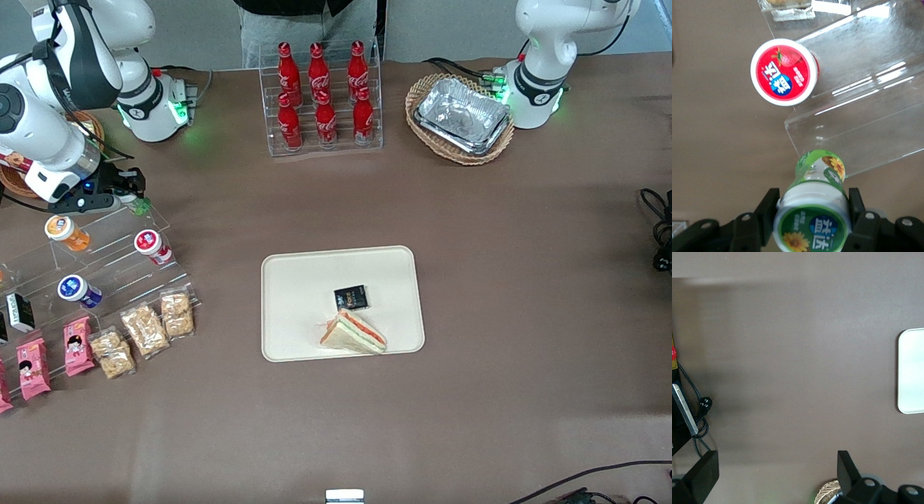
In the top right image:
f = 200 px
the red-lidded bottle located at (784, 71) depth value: 167 millimetres
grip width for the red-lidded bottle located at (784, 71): 55 millimetres
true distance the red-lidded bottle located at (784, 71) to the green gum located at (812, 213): 110 millimetres
